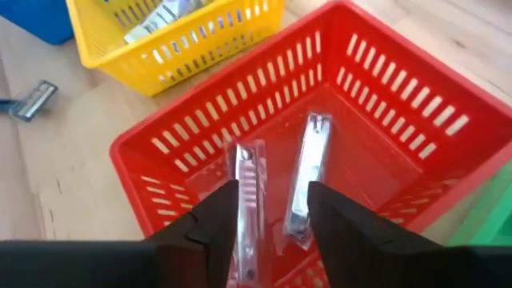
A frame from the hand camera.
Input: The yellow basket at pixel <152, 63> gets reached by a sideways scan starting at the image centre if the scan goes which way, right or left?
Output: left
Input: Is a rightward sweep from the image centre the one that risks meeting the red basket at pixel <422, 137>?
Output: yes
